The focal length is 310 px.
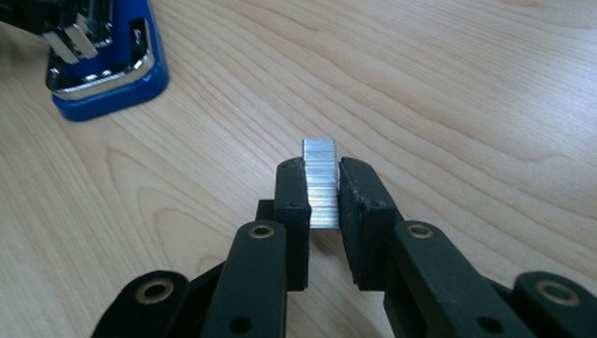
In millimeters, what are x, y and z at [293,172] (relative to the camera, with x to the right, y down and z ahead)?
(-1, 1, 88)

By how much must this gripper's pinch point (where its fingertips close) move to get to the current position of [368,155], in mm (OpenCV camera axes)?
(22, -12, 21)

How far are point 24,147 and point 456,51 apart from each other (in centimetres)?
22.8

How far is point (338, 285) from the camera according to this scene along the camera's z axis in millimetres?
106

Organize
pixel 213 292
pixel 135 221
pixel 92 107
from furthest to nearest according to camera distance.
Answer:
pixel 92 107 > pixel 135 221 > pixel 213 292

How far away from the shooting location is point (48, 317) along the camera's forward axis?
0.357 ft

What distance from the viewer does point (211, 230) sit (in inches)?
4.76

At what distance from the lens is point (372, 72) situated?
159 millimetres

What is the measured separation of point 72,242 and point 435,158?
0.154 meters

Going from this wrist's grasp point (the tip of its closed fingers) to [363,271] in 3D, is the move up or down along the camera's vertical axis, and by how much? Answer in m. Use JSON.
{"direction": "down", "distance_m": 0.019}

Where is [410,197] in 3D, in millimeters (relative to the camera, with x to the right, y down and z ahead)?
(45, 12, 121)

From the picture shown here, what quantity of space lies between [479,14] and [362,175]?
155mm

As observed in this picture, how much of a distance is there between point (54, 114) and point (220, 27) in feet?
0.344

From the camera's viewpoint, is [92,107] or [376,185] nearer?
[376,185]

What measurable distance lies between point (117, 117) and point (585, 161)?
0.702ft

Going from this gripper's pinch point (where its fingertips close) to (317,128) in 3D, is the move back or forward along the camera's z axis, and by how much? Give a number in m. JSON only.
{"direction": "forward", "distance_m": 0.031}

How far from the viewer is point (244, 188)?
13.0 cm

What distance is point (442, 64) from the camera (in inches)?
6.24

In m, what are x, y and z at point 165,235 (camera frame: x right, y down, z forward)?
(-0.053, 0.027, 0.121)

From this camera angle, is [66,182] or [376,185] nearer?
[376,185]

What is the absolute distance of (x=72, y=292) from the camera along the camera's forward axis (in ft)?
0.369

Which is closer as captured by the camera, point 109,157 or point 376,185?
point 376,185

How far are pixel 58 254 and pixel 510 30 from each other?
0.244 meters

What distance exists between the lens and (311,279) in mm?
108

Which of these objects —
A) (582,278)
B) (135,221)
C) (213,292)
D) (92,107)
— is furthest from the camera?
(92,107)

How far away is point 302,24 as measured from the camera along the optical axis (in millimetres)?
185

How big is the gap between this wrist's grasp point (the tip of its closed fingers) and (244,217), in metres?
0.035
